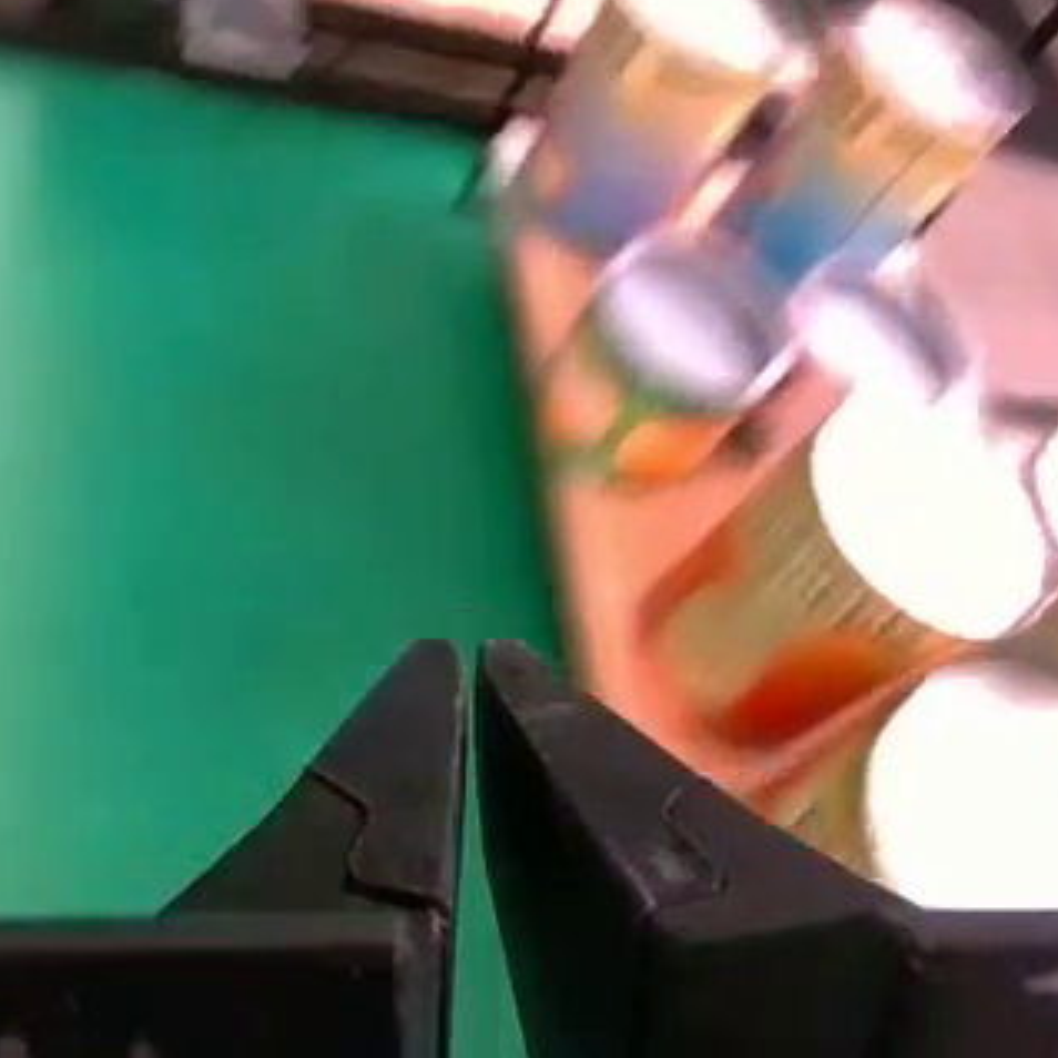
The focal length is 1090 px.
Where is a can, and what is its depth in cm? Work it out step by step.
Position in the image: (693, 48)
Opposite edges: (592, 25), (717, 153)
Size in the image = sqrt((717 - 592)^2 + (153 - 25)^2) = 179 px
Physical size ≈ 5.9 cm
Distance = focal length * physical size / size in the image = 1090 * 5.9 / 179 = 35.9 cm
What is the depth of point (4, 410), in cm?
35.1
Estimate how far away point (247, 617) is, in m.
0.34
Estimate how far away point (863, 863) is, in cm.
20.3
